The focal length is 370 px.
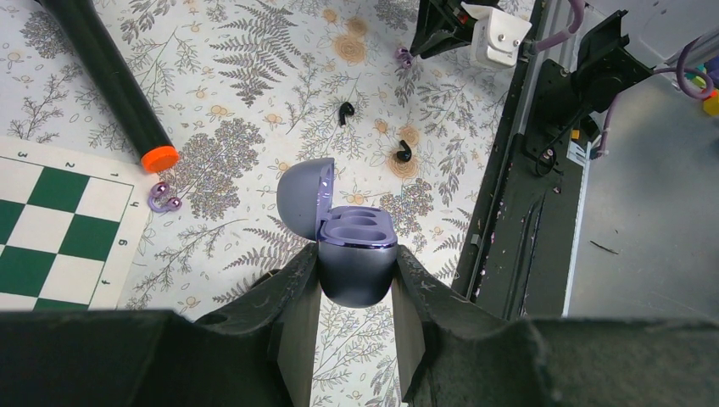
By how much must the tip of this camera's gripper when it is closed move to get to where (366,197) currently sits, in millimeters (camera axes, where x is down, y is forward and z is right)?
(-30, 272, 8)

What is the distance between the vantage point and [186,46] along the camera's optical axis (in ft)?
1.344

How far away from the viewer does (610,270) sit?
0.498 m

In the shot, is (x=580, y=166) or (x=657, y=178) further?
(x=657, y=178)

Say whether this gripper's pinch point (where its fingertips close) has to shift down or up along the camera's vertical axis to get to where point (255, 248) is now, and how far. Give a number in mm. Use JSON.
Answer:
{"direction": "down", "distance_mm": 23}

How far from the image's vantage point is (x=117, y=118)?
1.118 feet

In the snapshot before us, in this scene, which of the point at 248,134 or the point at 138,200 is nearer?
the point at 138,200

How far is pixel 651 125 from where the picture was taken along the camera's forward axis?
634mm

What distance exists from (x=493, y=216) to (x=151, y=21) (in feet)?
1.536

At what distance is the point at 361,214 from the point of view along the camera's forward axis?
142 mm

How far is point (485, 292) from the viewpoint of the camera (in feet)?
1.411

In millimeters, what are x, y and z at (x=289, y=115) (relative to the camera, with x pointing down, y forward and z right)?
(-106, 423, -83)

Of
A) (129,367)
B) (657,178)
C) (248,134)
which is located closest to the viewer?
(129,367)

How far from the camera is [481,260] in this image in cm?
44.2

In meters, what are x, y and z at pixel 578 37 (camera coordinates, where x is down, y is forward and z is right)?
(-0.306, 0.650, 0.392)

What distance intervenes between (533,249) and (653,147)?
34.9 centimetres

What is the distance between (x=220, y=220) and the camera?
36.3cm

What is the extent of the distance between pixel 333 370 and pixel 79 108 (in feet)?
1.170

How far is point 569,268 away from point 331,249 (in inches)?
18.15

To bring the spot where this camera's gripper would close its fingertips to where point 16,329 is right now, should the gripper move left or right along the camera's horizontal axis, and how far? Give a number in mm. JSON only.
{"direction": "left", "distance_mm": 29}

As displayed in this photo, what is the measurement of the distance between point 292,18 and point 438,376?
49.8 cm

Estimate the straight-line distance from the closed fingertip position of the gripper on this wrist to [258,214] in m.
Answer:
0.250

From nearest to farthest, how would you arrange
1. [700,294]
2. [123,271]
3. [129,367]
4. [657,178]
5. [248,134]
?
[129,367] < [123,271] < [248,134] < [700,294] < [657,178]

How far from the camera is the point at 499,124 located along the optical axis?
0.529m

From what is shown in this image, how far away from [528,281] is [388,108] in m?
0.280

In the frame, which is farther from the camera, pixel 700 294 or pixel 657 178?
pixel 657 178

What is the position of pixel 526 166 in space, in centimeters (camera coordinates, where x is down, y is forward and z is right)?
(-5.7, 51.1, 23.3)
